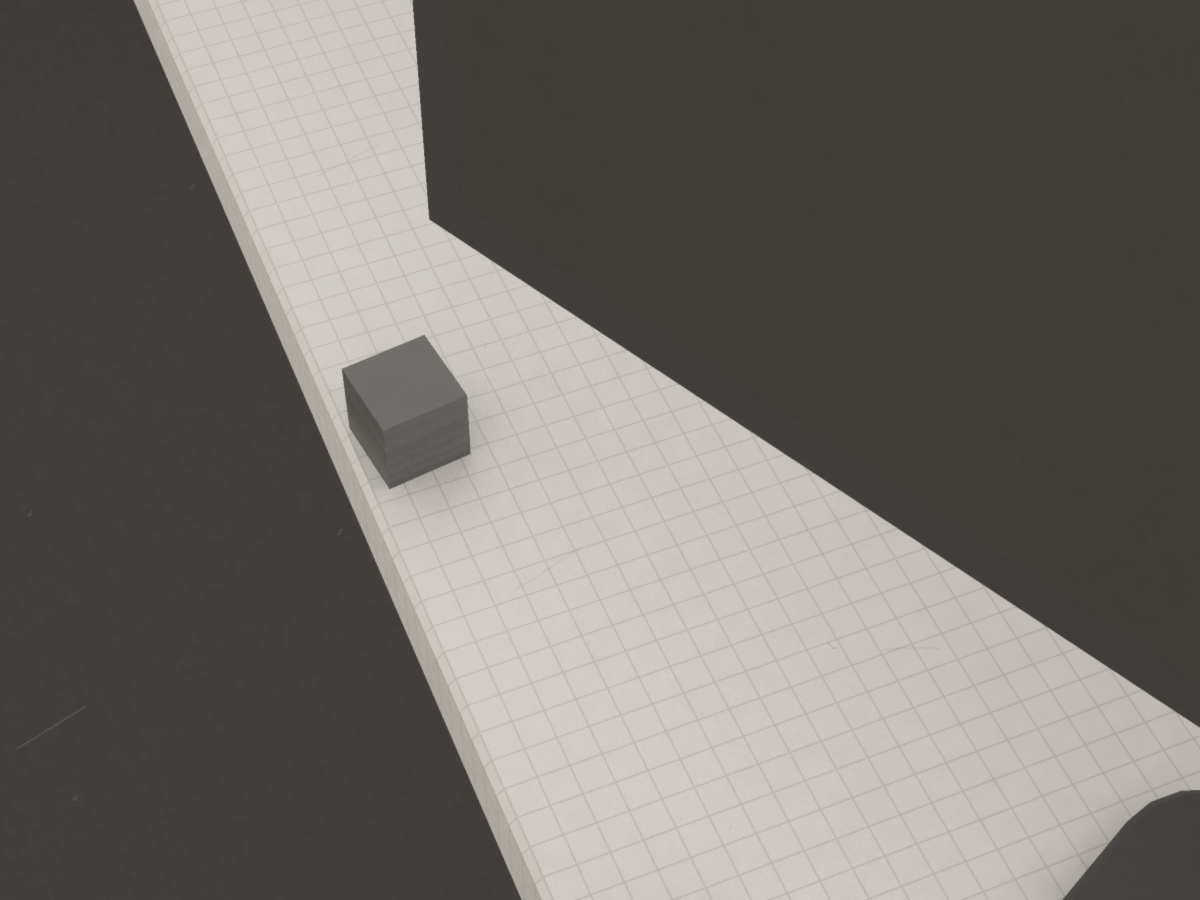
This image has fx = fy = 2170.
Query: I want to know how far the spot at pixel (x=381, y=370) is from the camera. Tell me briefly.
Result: The spot at pixel (x=381, y=370) sits about 554 mm away.
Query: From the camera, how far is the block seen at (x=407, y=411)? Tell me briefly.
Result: Somewhere near 546 mm.
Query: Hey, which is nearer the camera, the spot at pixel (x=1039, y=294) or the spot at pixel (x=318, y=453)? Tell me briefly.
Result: the spot at pixel (x=1039, y=294)
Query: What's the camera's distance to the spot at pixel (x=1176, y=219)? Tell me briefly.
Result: Approximately 281 mm.
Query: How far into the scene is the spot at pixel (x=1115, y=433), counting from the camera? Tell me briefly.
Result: Looks like 314 mm.
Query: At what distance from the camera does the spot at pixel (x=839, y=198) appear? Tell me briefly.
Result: The spot at pixel (x=839, y=198) sits about 325 mm away.
